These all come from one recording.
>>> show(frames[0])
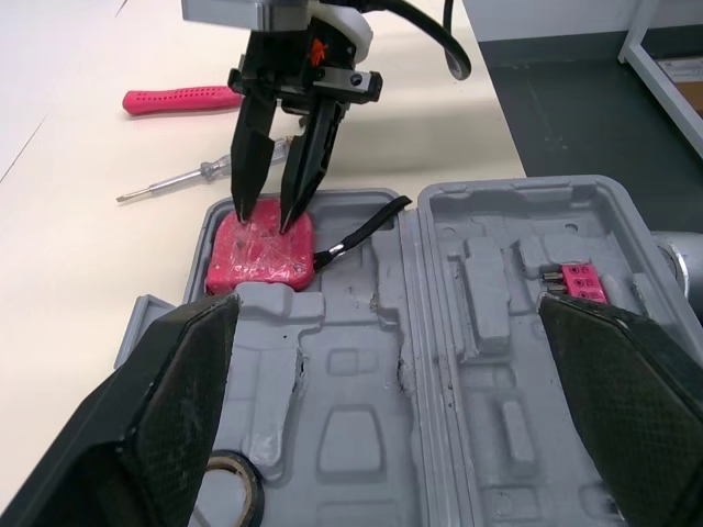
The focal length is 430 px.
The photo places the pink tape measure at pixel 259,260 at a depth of 24 centimeters.
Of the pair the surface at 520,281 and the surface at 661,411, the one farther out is the surface at 520,281.
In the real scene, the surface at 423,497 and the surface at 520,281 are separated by 12 centimeters, point to point.
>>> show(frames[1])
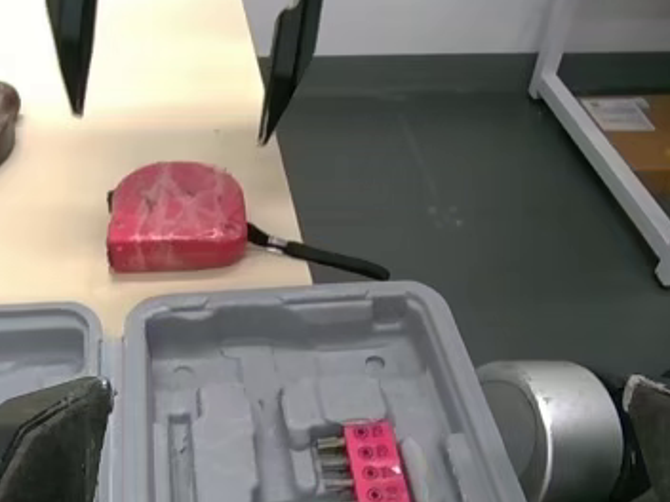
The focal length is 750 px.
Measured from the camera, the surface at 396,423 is 25 centimeters away.
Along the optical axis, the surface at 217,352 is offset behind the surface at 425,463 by 4 centimeters.
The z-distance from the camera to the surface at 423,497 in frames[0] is 17 centimeters.
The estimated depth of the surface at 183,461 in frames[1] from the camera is 23 centimeters.
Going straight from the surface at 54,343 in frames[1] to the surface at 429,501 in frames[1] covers 14 centimeters.
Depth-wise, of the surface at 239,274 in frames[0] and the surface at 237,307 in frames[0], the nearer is the surface at 237,307 in frames[0].
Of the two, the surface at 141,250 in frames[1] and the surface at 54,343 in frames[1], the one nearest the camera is the surface at 54,343 in frames[1].
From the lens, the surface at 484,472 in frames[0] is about 18 centimeters away.
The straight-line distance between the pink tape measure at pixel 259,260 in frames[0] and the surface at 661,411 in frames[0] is 21 centimeters.
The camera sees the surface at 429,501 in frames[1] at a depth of 23 centimeters.
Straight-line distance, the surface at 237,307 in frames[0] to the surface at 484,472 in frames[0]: 14 centimeters.
